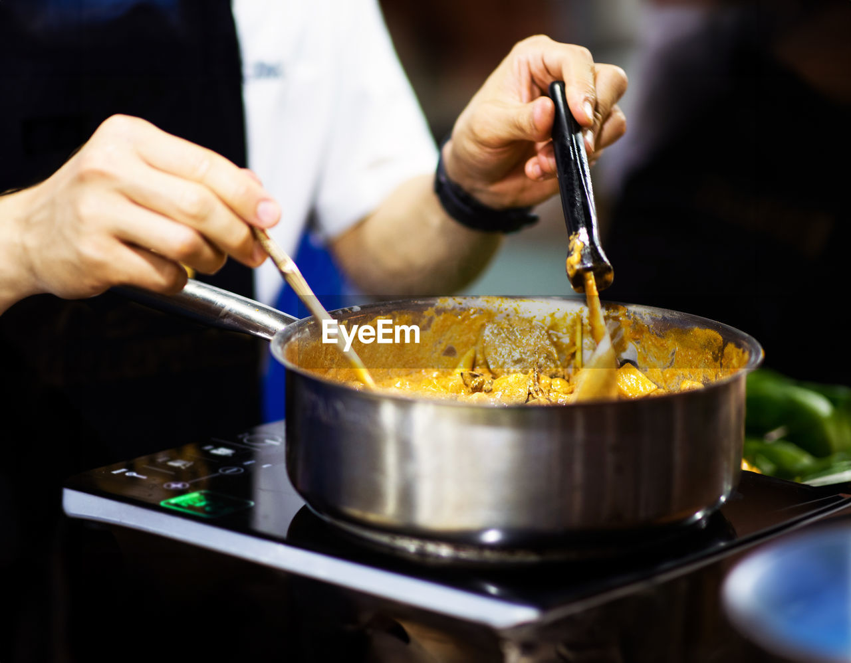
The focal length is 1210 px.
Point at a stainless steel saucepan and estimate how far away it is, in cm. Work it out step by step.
Pixel: (494, 442)
Opposite edges: (145, 297), (736, 472)
Span in pixels = sqrt((736 - 145)^2 + (472 - 297)^2) = 616 px
Real span: about 28.7 cm
Distance = focal length * real span / span in pixels = 1210 * 28.7 / 616 = 56.4 cm
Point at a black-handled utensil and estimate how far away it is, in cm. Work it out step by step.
Pixel: (577, 198)
Opposite edges: (556, 81), (598, 288)
Span in pixels = sqrt((598 - 556)^2 + (288 - 81)^2) = 211 px
Real span: about 12.2 cm
Distance = focal length * real span / span in pixels = 1210 * 12.2 / 211 = 70.0 cm
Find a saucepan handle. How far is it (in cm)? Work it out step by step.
Pixel: (215, 307)
Opposite edges: (112, 289), (294, 321)
Span in pixels = sqrt((294 - 112)^2 + (321 - 289)^2) = 185 px
Real span: about 10.8 cm
Distance = focal length * real span / span in pixels = 1210 * 10.8 / 185 = 70.6 cm
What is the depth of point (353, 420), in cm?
57.1
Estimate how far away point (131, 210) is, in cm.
62.3
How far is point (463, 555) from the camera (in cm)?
57.8
